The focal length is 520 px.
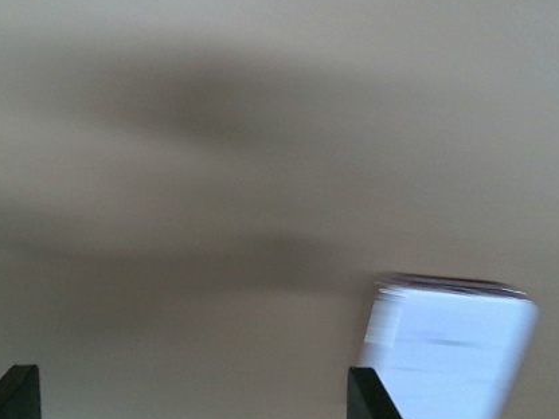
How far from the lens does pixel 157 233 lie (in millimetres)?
249

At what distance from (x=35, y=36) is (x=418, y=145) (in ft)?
0.59

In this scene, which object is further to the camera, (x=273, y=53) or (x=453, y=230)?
(x=453, y=230)

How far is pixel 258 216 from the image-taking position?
25.6 cm

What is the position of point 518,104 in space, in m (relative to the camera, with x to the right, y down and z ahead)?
(0.113, -0.051, 0.257)

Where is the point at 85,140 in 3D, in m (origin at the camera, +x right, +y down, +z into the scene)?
(-0.087, -0.031, 0.226)

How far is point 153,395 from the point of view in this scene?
28.6 cm

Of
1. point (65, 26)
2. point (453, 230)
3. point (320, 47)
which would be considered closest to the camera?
point (65, 26)

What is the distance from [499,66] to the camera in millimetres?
248

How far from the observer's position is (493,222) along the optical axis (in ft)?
0.92

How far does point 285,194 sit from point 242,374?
0.11 m

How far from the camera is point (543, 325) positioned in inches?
12.38

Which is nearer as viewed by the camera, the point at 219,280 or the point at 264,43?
the point at 264,43

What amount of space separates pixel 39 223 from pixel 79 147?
4.3cm

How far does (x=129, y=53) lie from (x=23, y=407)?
0.474ft

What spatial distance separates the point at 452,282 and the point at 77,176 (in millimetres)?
201

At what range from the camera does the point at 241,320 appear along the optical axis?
0.28 metres

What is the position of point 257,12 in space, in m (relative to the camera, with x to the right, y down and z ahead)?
(-0.009, -0.084, 0.219)

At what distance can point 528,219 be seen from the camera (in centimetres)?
28.4

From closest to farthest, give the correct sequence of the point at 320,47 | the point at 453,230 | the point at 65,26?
the point at 65,26 → the point at 320,47 → the point at 453,230

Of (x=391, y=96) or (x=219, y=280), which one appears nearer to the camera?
(x=391, y=96)

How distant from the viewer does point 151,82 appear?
22.2cm

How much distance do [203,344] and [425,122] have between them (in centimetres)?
15.9
